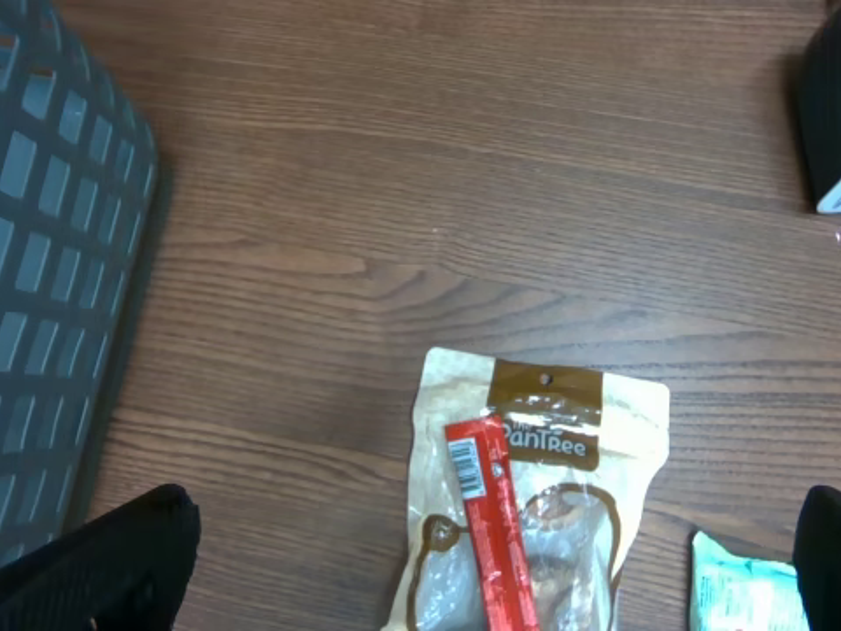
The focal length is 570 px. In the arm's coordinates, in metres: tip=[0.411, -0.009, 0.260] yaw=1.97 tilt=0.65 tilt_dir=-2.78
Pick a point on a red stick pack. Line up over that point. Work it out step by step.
Red stick pack: pixel (477, 439)
Spot straight below the gripper: (474, 457)
Error right in the picture ≈ 0.002 m
Error up in the picture ≈ 0.010 m
Picture right, in the arm's axes = (cos(yaw), sin(yaw)) = (cos(1.97), sin(1.97)) = (-0.389, 0.921)
Picture up, in the arm's axes = (-sin(yaw), cos(yaw)) = (-0.921, -0.389)
Move = error right · picture right + error up · picture up = 0.002 · (-0.389, 0.921) + 0.010 · (-0.921, -0.389) = (-0.010, -0.002) m
New position = tip + move = (0.411, -0.009) + (-0.010, -0.002) = (0.401, -0.011) m
Length of the move = √((-0.010)² + (-0.002)²) = 0.010 m
Lined up before the move (within 0.02 m)? 0.010 < 0.02, so yes
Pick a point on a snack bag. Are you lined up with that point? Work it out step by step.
Snack bag: pixel (586, 418)
Spot straight below the gripper: (474, 457)
Error right in the picture ≈ 0.067 m
Error up in the picture ≈ 0.023 m
Picture right, in the arm's axes = (cos(yaw), sin(yaw)) = (cos(1.97), sin(1.97)) = (-0.389, 0.921)
Picture up, in the arm's axes = (-sin(yaw), cos(yaw)) = (-0.921, -0.389)
Move = error right · picture right + error up · picture up = 0.067 · (-0.389, 0.921) + 0.023 · (-0.921, -0.389) = (-0.047, 0.053) m
New position = tip + move = (0.411, -0.009) + (-0.047, 0.053) = (0.364, 0.044) m
Length of the move = √((-0.047)² + 0.053²) = 0.071 m
Lined up (within 0.02 m)? 0.071 ≥ 0.02, so no
